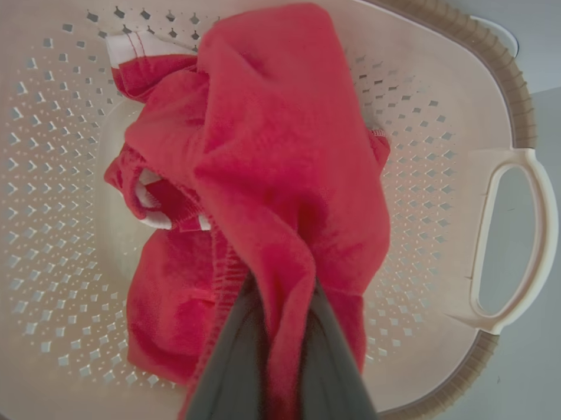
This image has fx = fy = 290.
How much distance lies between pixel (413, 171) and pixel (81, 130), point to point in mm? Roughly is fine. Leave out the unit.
248
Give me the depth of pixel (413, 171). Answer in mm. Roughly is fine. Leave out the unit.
229
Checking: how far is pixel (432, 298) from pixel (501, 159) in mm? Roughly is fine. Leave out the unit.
102
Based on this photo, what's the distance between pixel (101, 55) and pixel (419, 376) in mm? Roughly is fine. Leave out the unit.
298
